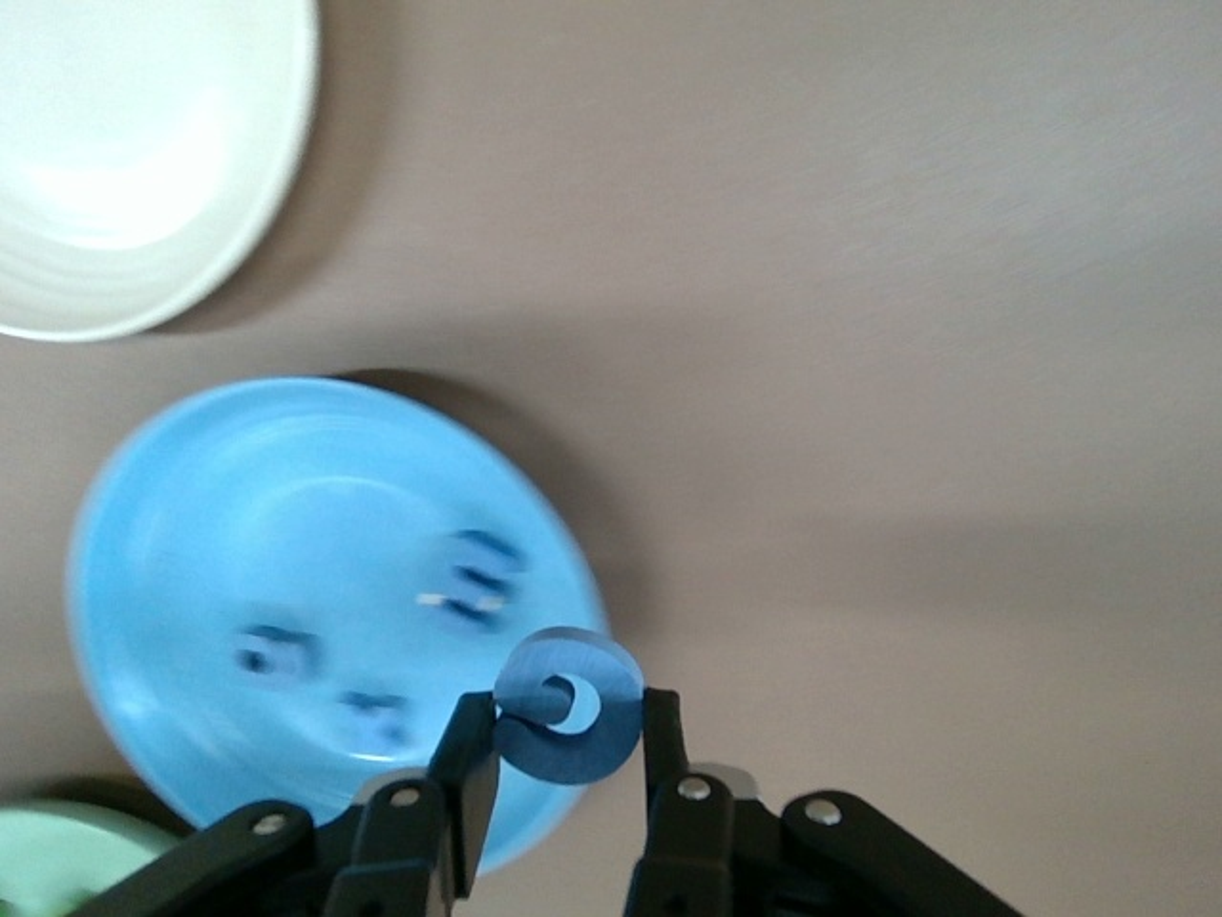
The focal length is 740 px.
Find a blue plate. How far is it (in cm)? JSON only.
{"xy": [312, 562], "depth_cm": 27.7}
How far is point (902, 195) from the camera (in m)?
0.22
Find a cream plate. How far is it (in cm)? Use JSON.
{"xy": [155, 119], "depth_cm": 24.5}
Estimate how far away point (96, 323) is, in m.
0.24
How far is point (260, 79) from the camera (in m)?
0.23
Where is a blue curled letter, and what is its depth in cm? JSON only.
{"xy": [531, 692], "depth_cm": 14.3}
